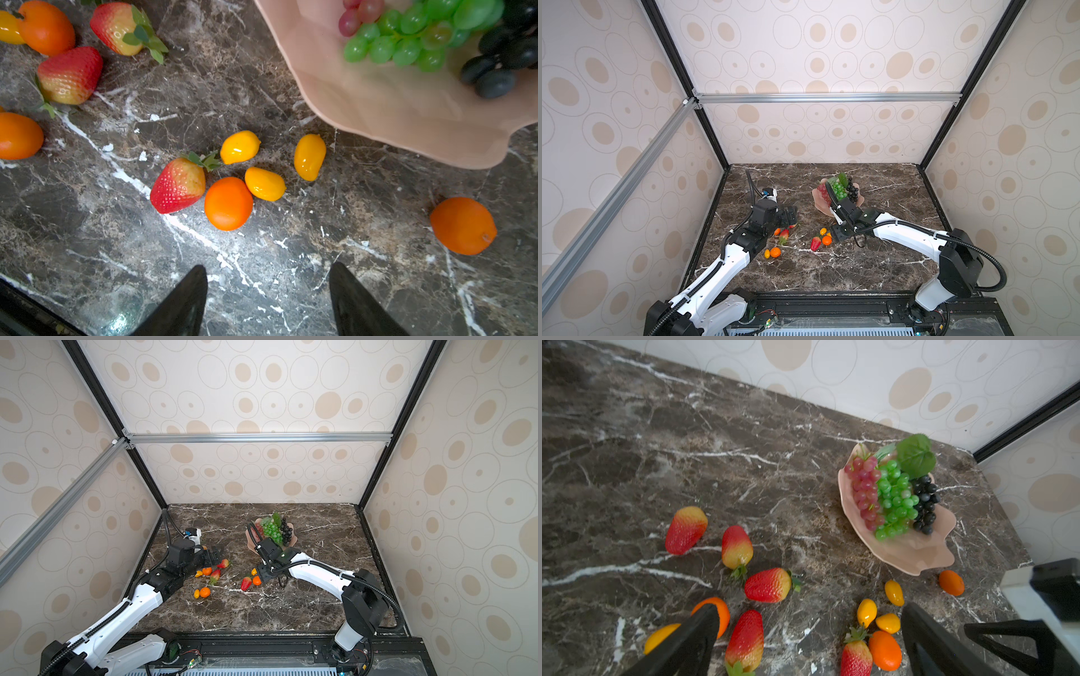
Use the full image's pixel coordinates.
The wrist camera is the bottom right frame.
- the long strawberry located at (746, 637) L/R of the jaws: left
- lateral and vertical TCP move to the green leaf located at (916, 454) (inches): right: 8.1 / up: 0.5
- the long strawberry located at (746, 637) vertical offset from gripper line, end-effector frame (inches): down: 5.1
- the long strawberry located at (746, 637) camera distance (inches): 8.4
